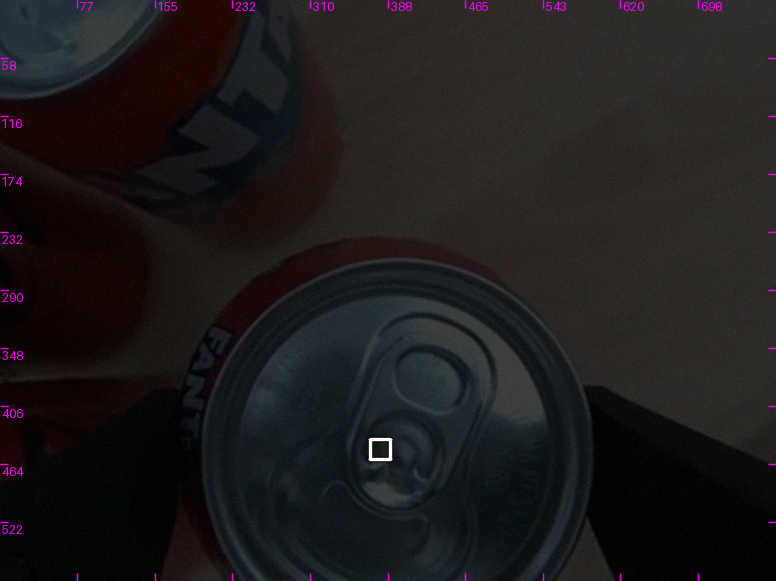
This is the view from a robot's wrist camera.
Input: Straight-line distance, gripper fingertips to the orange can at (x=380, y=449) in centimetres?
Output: 2.0
